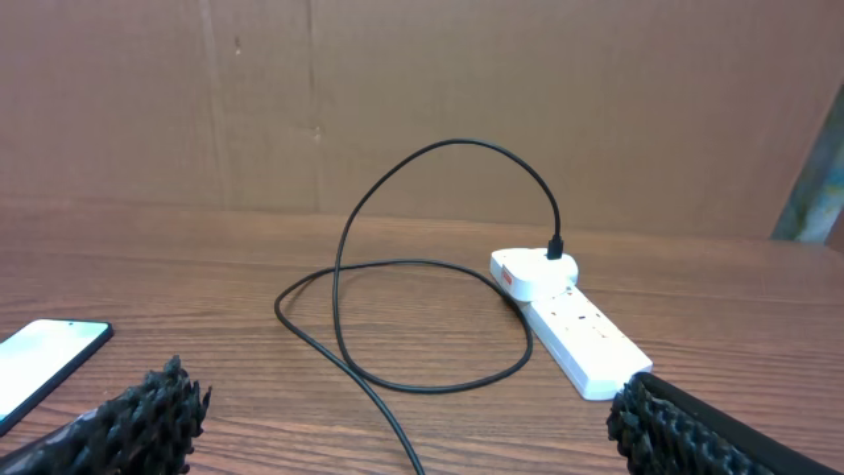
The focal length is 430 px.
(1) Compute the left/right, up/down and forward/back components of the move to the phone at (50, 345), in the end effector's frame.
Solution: 30.6 centimetres left / 15.7 centimetres down / 20.8 centimetres forward.
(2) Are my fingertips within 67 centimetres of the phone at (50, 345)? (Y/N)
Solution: Y.
